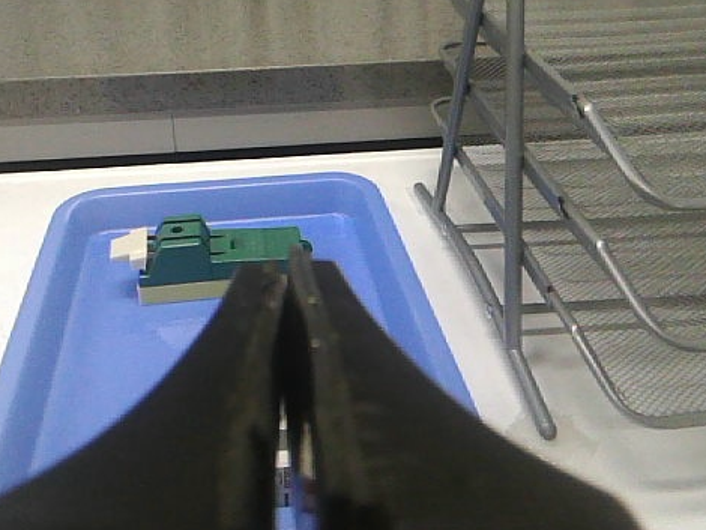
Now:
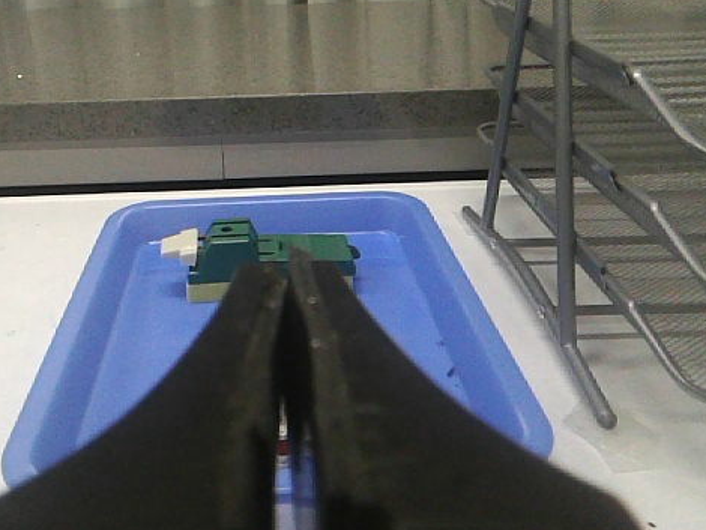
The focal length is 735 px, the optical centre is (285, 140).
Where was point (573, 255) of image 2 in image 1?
[520, 265]
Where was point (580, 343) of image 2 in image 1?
[524, 343]
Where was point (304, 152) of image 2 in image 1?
[256, 124]
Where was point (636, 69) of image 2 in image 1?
[587, 103]
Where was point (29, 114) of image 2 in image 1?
out of view
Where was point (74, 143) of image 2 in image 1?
[17, 121]
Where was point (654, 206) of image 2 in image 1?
[599, 243]
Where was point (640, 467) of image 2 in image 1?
hidden
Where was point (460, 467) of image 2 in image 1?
on the gripper
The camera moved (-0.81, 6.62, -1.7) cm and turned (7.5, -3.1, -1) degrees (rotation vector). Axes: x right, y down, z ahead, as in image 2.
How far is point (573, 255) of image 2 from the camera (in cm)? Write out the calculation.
Match in image 1: (520, 265)
Lens distortion: small
Corrected for the turn = (520, 265) rotated by (-7.5, 3.1, 1) degrees = (570, 375)
Shift in y = 375 - 255 = 120 px
Pixels from centre = 375 - 140 = 235 px
Depth = (focal length · move down - pixels from centre · move ahead) / shift = (735 · 6.62 - 235 · (-1.7)) / 120 = (4865.7 - (-399.5)) / 120 = 5265.2 / 120 = 43.9 cm
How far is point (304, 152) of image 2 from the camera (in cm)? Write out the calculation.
Match in image 1: (256, 124)
Lens distortion: small
Corrected for the turn = (256, 124) rotated by (-7.5, 3.1, 1) degrees = (295, 220)
Shift in y = 220 - 152 = 68 px
Pixels from centre = 220 - 140 = 80 px
Depth = (focal length · move down - pixels from centre · move ahead) / shift = (735 · 6.62 - 80 · (-1.7)) / 68 = (4865.7 - (-136)) / 68 = 5001.7 / 68 = 73.6 cm
